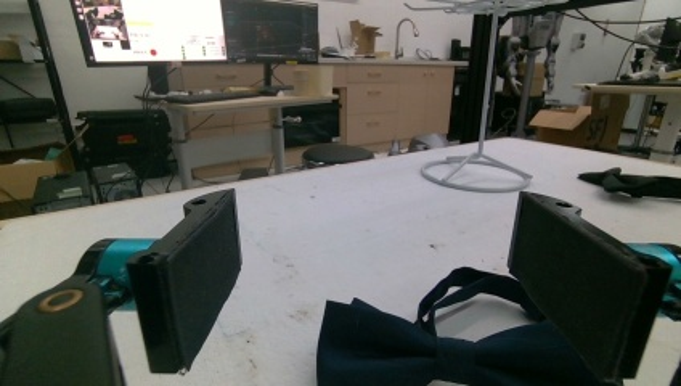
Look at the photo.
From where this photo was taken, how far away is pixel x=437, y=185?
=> approx. 0.43 m
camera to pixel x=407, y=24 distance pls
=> approx. 3.37 m
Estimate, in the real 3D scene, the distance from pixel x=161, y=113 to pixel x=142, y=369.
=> approx. 2.64 m
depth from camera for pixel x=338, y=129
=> approx. 3.06 m
